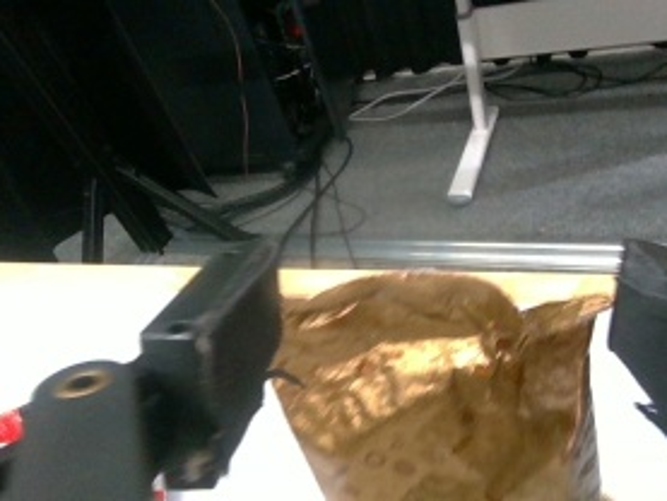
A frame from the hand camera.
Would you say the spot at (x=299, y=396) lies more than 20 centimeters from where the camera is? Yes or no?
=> No
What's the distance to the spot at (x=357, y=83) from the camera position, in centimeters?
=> 223.0 centimeters
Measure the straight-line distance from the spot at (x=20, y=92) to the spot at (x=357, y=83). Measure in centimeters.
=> 125.0 centimeters
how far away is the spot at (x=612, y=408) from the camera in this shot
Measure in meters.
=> 0.266 meters
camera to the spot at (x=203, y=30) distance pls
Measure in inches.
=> 53.9 inches
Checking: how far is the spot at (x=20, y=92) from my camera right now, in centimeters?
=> 140.9 centimeters
